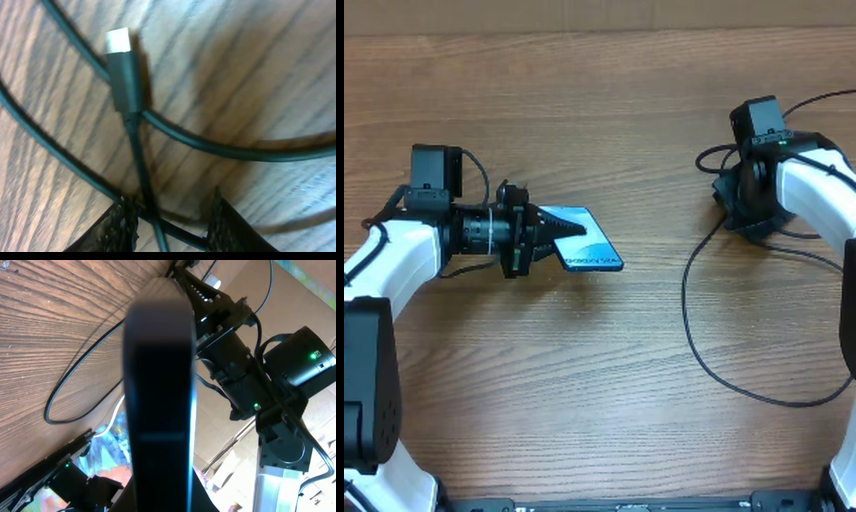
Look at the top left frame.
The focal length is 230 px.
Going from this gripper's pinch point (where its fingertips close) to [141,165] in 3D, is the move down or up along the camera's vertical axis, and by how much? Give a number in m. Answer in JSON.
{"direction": "up", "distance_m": 0.018}

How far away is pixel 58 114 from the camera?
10.1 centimetres

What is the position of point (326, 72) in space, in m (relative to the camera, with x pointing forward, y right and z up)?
(0.071, 0.051, 0.017)

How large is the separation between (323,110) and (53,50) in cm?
10.3

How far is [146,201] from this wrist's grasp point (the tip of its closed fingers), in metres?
0.015

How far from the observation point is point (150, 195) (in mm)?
101

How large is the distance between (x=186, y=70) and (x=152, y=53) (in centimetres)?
1.4

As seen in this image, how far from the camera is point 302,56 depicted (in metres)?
0.071

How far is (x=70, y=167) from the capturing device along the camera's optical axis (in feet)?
0.351

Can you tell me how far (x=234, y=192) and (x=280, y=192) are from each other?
0.058ft

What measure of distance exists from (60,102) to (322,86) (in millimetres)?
100

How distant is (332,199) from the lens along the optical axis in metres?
0.084

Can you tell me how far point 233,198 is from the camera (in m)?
0.094

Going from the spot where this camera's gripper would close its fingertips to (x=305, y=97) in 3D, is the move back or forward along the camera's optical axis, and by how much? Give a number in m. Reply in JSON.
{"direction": "back", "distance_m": 0.020}

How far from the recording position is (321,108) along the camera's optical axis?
75 mm

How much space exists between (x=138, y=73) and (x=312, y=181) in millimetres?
76

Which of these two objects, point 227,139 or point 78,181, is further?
point 78,181

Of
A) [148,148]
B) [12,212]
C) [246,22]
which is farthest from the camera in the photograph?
[12,212]

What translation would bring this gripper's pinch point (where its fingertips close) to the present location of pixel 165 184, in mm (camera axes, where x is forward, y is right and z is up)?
(4, -5, 9)

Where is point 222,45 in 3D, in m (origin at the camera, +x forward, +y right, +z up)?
(0.076, 0.018, 0.027)

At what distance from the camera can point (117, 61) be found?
0.266 feet

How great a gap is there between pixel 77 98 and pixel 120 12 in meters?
0.039

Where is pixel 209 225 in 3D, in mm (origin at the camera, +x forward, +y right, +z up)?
(99, 18, -44)

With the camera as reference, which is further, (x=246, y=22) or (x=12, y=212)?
(x=12, y=212)

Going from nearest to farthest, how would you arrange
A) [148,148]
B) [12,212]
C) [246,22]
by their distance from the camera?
1. [246,22]
2. [148,148]
3. [12,212]

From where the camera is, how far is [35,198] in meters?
0.121

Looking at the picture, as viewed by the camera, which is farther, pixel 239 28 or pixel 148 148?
pixel 148 148
